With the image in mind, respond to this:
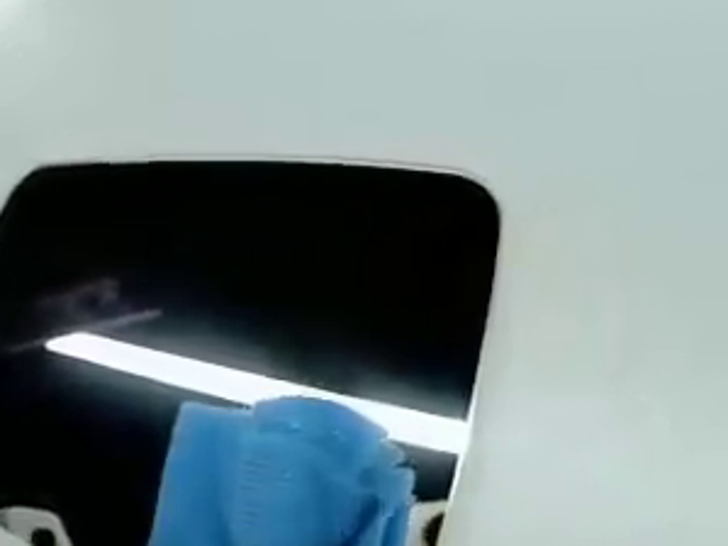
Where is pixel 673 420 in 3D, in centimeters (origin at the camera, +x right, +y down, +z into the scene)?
(9.5, 3.8, 12.9)

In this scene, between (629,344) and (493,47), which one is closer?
(629,344)

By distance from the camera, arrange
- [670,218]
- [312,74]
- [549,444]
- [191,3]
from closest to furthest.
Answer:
[549,444], [670,218], [312,74], [191,3]

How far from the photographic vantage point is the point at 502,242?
160 millimetres

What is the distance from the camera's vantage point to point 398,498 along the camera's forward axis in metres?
0.109

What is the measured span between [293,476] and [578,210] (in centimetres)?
12.8

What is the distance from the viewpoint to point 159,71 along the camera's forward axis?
0.798 feet

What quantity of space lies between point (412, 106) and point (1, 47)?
374mm

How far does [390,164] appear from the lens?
0.178 metres

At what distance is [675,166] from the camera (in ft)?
0.554

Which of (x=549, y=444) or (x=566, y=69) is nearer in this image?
(x=549, y=444)

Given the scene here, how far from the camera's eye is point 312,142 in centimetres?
19.7

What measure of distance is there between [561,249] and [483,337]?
0.044m

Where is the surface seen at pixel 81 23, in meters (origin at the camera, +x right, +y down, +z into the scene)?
(-0.193, -0.195, 0.305)

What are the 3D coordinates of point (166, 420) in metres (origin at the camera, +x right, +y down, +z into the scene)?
(-0.060, 0.045, 0.145)

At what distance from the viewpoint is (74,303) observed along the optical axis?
173 mm

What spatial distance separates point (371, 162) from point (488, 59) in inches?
3.16

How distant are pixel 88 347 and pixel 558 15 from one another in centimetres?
25.5

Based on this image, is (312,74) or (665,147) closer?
(665,147)

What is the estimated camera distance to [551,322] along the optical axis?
14.9 centimetres

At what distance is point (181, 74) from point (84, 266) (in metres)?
0.117

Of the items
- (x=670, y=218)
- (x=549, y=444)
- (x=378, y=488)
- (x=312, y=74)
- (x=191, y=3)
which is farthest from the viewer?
(x=191, y=3)

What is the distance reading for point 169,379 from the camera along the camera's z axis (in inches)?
5.97
